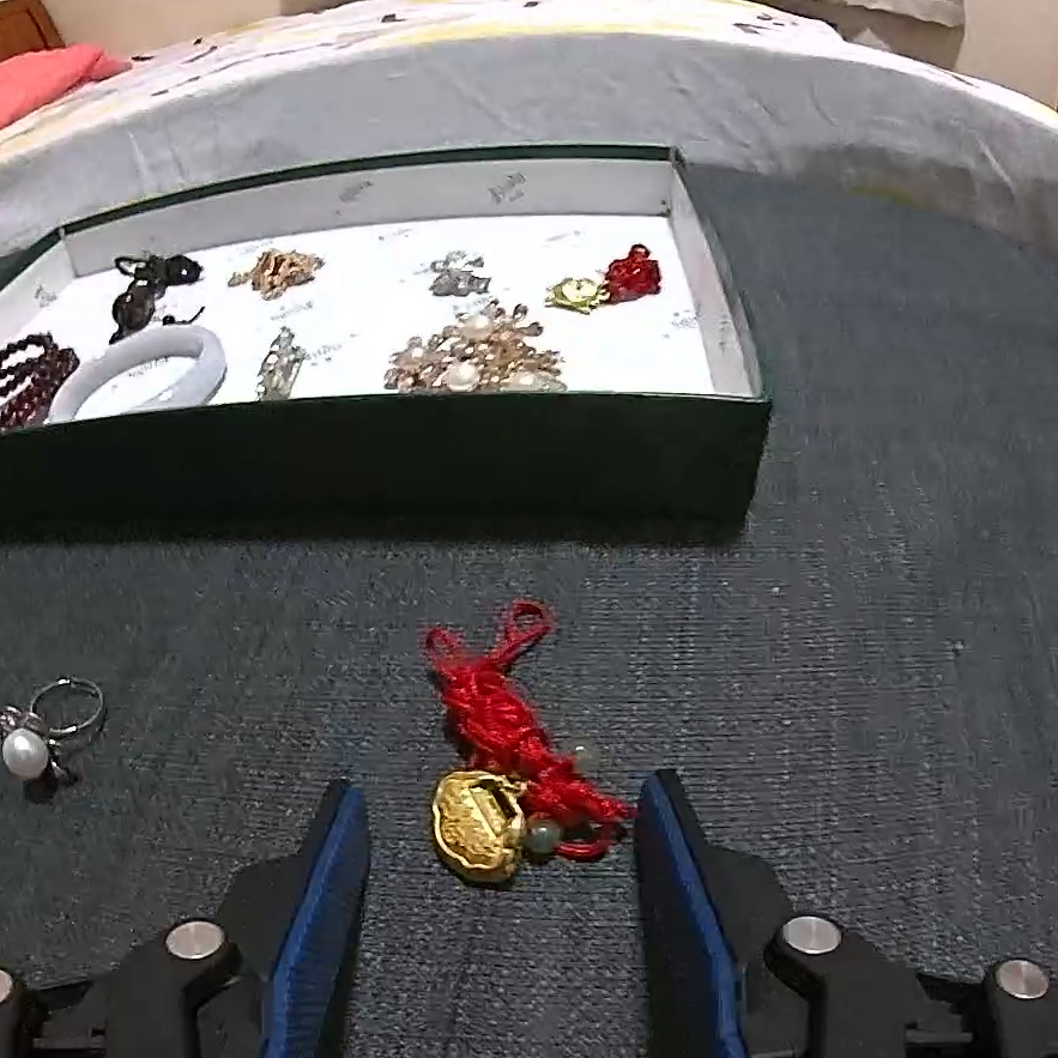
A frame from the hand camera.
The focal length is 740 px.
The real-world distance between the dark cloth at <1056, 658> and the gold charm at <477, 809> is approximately 0.14 m.
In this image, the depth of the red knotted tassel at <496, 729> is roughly 0.13 m.
